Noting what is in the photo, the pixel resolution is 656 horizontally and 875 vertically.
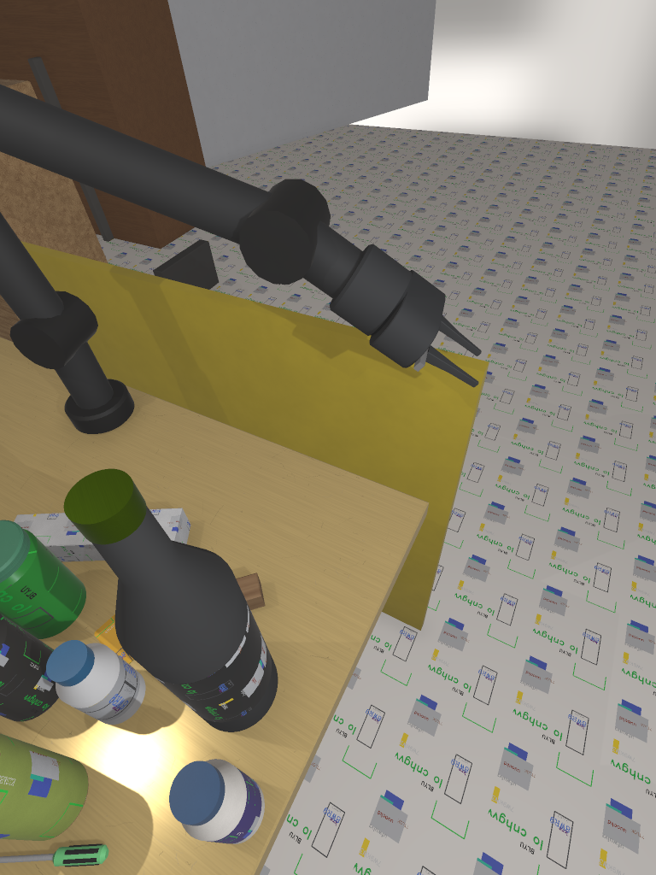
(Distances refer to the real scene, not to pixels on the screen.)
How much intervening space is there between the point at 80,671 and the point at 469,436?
0.504 metres

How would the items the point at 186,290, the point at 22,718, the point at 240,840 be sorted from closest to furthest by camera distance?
1. the point at 240,840
2. the point at 22,718
3. the point at 186,290

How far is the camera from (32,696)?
393 mm

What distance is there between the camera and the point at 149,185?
39.6 cm

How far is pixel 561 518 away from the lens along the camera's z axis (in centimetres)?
133.9

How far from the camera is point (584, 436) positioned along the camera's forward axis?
1544 millimetres

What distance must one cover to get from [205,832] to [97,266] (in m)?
0.792

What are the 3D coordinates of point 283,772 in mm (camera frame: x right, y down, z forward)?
(-37, 276, 379)

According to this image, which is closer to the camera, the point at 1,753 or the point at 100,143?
the point at 1,753

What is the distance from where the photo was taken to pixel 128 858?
0.349 metres

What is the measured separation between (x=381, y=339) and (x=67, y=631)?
429mm

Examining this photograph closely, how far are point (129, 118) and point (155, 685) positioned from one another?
2.710 meters

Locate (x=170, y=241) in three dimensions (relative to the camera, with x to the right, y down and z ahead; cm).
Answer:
(-93.9, -116.8, 273.9)

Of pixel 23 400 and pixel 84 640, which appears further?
pixel 23 400

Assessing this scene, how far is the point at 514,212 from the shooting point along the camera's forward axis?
275.4 cm

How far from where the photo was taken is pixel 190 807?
0.266 metres

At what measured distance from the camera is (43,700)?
0.405 m

